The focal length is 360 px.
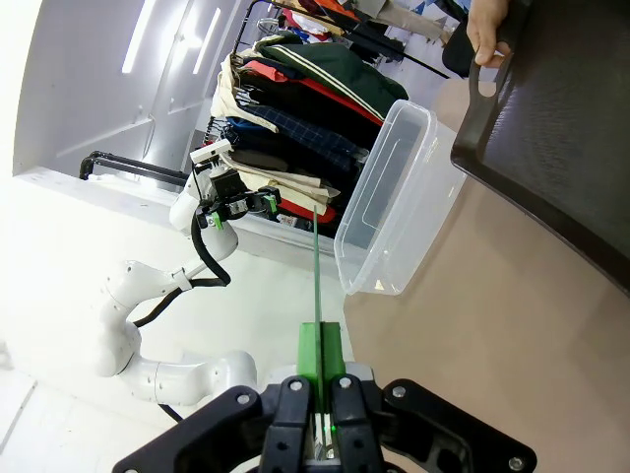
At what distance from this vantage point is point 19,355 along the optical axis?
209.7 cm

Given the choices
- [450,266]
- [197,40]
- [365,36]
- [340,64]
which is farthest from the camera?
[197,40]

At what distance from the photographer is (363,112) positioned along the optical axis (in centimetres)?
157.3

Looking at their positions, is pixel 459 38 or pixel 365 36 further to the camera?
pixel 365 36

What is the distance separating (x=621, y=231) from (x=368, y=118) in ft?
5.023

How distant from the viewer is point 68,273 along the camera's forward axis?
70.85 inches

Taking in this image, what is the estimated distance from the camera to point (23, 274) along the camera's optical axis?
1.787 m

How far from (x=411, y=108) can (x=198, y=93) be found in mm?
5718

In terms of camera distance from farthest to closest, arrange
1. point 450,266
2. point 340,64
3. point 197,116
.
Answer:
point 197,116
point 340,64
point 450,266

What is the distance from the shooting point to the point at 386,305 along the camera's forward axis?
66.1 cm

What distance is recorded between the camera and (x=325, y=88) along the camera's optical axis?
1507 mm

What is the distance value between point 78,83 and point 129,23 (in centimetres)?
77.1

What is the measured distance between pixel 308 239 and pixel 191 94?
4151mm

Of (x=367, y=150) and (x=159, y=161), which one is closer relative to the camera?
(x=367, y=150)

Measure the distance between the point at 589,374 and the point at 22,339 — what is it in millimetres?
3174

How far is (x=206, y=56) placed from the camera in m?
4.895

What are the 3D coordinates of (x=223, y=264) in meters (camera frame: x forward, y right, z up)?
(1.843, -0.488, -0.107)

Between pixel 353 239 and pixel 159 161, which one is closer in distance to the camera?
pixel 353 239

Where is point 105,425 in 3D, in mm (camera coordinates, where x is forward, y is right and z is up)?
(2310, -1742, -1498)

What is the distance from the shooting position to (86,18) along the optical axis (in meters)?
1.597

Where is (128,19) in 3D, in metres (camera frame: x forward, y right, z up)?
(2.156, -1.504, 1.809)

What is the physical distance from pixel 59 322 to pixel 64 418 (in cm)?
94.5

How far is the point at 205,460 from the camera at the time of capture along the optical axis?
8.6 centimetres
